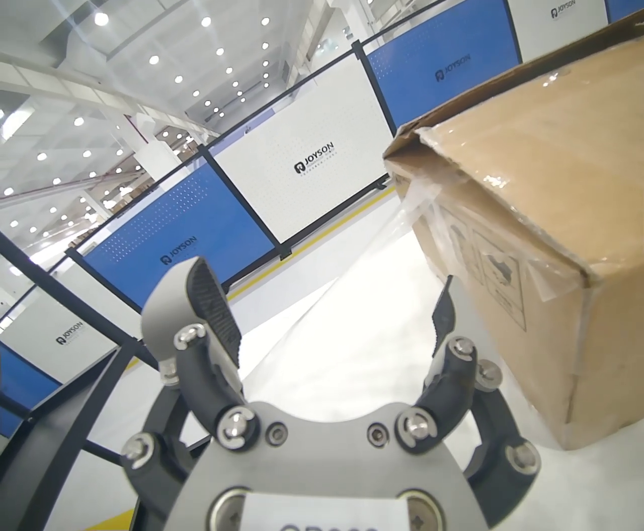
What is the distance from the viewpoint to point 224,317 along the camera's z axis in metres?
0.106

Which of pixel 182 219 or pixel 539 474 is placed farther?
pixel 182 219

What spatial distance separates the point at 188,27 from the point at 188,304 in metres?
5.180

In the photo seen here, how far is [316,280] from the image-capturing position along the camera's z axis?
1784mm

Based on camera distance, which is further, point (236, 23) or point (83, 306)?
point (236, 23)

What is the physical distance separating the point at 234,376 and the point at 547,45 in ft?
12.802

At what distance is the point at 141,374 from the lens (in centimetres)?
195.4

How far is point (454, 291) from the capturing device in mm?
110

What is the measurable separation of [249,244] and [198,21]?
373.6cm

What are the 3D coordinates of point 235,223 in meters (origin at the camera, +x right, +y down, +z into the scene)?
(-0.852, -0.397, 2.205)

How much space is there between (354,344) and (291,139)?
213.0 cm

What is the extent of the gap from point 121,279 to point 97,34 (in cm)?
372.1

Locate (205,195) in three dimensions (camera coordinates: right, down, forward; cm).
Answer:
(-106.4, -61.1, 204.4)

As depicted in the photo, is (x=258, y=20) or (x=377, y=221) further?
(x=258, y=20)

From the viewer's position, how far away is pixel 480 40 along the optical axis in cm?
205.1

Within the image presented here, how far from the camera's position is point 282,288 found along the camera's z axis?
6.454 feet

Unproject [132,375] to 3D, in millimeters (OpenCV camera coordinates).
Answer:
(-1723, 964, 2016)

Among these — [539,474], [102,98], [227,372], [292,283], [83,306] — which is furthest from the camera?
[102,98]

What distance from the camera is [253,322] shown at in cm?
178.9

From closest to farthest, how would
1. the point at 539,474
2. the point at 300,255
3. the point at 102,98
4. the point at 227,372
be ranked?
the point at 227,372 < the point at 539,474 < the point at 300,255 < the point at 102,98

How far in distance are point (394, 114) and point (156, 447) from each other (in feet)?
8.661

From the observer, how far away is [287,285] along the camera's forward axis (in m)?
1.950

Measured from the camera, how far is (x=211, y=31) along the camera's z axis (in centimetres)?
356.5
